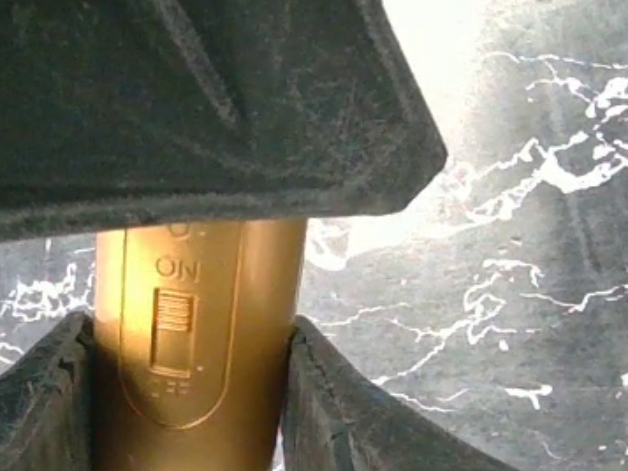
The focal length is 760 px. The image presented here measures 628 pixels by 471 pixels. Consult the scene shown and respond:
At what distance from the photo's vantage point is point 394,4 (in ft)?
0.980

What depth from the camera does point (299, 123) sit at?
9.4 centimetres

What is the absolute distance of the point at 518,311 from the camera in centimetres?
29.3

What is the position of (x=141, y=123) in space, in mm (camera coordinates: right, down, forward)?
(-19, -12, 80)

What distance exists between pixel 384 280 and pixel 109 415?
21.2 cm

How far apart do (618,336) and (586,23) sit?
0.106m

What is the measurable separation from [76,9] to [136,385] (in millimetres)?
62

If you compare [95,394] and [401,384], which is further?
[401,384]

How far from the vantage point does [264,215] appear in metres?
0.094

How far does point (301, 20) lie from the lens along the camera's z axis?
0.291ft

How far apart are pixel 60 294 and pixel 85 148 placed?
0.371 meters

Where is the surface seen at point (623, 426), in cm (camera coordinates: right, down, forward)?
(10.5, 6.6, 28.0)

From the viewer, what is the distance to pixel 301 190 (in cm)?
9.7

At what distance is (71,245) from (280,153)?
347 mm

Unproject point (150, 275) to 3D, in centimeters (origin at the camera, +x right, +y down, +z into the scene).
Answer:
(-2.4, 0.6, 10.9)

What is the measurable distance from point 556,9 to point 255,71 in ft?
0.690

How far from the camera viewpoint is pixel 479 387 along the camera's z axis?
0.304 metres

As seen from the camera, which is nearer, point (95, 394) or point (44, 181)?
point (44, 181)

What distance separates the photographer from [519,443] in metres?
0.300

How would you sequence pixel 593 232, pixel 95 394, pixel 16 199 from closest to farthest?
pixel 16 199 < pixel 95 394 < pixel 593 232

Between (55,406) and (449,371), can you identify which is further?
(449,371)

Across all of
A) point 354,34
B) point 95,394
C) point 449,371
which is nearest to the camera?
point 354,34

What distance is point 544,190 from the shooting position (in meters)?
0.281
